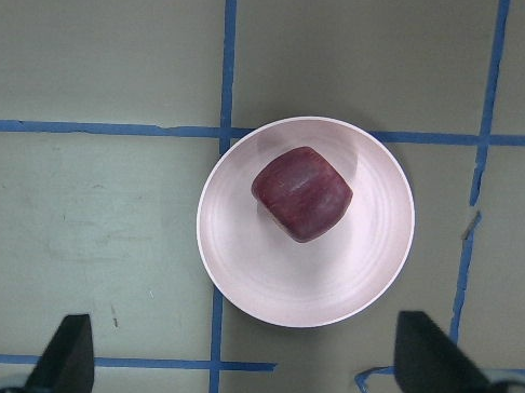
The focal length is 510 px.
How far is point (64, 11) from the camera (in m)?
0.445
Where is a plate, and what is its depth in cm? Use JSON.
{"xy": [290, 283], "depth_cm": 49.3}
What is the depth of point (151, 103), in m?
0.462
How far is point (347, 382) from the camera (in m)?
0.522
